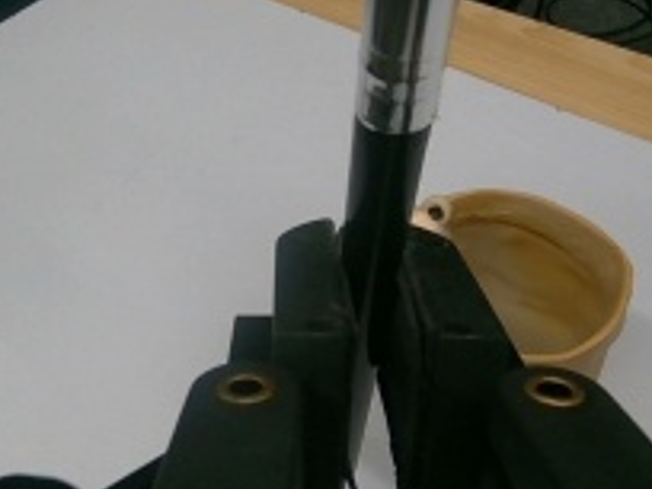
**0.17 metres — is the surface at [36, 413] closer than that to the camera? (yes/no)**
no

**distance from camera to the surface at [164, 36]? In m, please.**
0.495 metres

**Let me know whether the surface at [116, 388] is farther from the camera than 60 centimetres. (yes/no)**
no

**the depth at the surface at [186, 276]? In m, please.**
0.348 metres

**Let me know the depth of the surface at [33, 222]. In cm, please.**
38.5 centimetres

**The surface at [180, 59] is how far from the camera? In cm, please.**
47.5 centimetres

